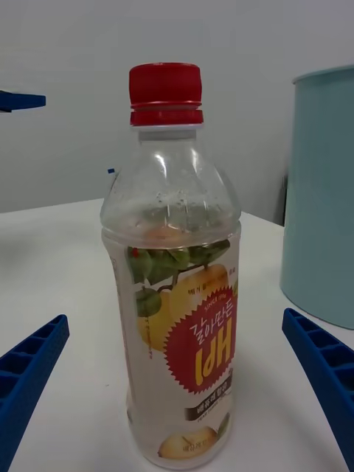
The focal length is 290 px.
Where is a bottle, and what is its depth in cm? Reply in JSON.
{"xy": [177, 295], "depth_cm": 12.2}
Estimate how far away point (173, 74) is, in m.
0.108
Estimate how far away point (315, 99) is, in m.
0.236
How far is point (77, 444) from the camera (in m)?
0.183
